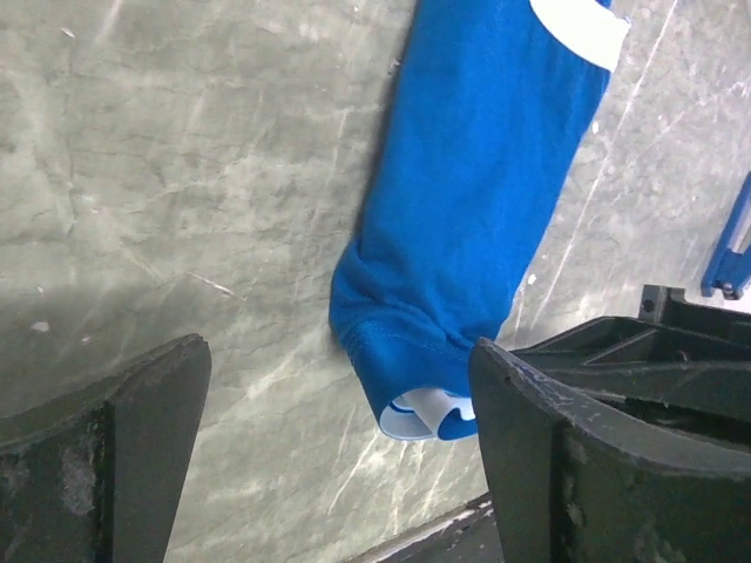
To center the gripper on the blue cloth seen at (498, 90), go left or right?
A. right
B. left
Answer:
A
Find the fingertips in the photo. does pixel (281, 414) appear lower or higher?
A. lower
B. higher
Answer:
A
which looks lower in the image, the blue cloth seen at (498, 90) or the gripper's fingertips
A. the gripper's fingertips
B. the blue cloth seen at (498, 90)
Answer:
A
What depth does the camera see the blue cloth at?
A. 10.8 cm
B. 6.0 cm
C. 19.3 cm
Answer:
C
